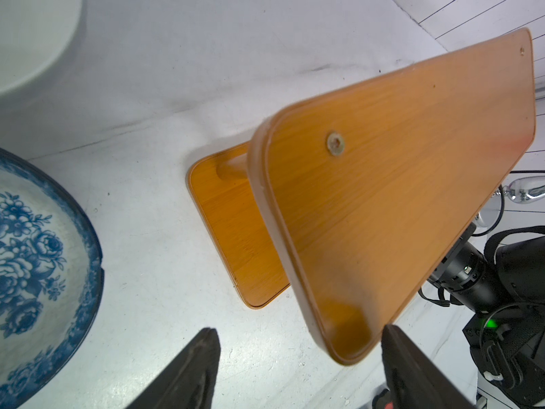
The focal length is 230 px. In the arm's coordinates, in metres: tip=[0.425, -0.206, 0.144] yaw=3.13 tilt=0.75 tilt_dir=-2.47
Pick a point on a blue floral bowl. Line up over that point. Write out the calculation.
Blue floral bowl: pixel (29, 273)
Where the gripper would land: (293, 335)
Error right in the picture ≈ -0.102 m
Error up in the picture ≈ 0.015 m
Picture right, in the arm's axes = (cos(yaw), sin(yaw)) = (cos(3.13), sin(3.13)) = (-1.000, 0.012)
Picture up, in the arm's axes = (-sin(yaw), cos(yaw)) = (-0.012, -1.000)
Move = error right · picture right + error up · picture up = -0.102 · (-1.000, 0.012) + 0.015 · (-0.012, -1.000) = (0.102, -0.016) m
New position = tip + move = (0.425, -0.206) + (0.102, -0.016) = (0.527, -0.222) m
Length of the move = √(0.102² + (-0.016)²) = 0.103 m
Lined up to begin with (within 0.02 m)? 0.103 ≥ 0.02, so no
